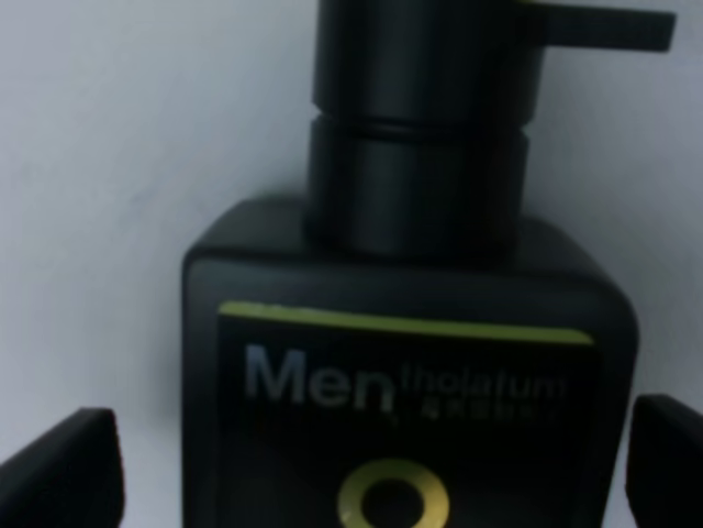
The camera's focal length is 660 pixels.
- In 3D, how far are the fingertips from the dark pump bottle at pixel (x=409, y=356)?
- around 0.026 m
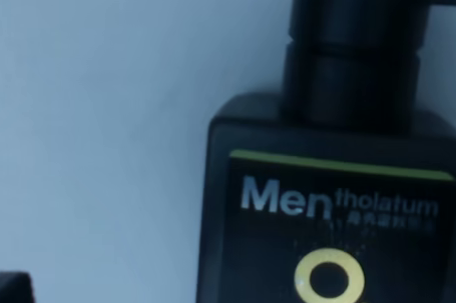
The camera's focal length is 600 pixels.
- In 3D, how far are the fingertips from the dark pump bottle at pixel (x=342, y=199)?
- around 0.036 m
